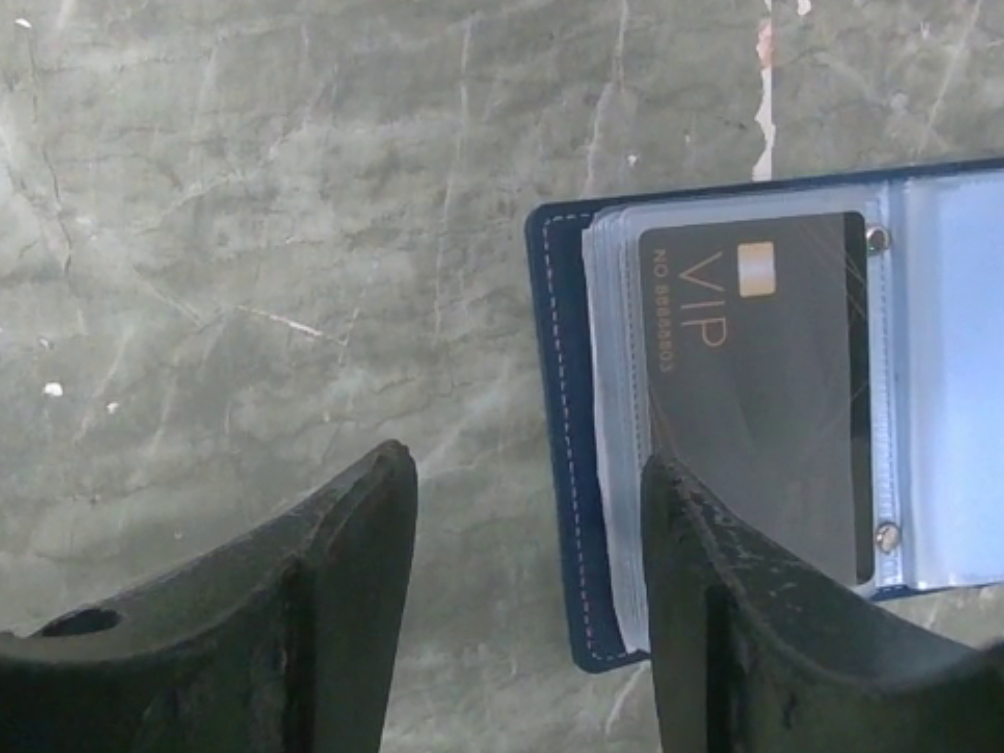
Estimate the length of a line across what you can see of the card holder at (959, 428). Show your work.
True span ≈ 9.9 cm
Edges: (932, 167), (975, 583)
Span in the image = √((975 − 932)² + (583 − 167)²) = 418 px
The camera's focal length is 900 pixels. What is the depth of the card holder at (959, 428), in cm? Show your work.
Depth = focal length × true span ÷ span in the image = 900 × 9.9 ÷ 418 = 21.3 cm
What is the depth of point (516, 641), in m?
0.201
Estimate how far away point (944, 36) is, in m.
0.207
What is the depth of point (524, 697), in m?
0.204
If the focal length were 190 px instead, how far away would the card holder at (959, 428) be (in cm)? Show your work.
Depth = focal length × true span ÷ span in the image = 190 × 9.9 ÷ 418 = 4.5 cm
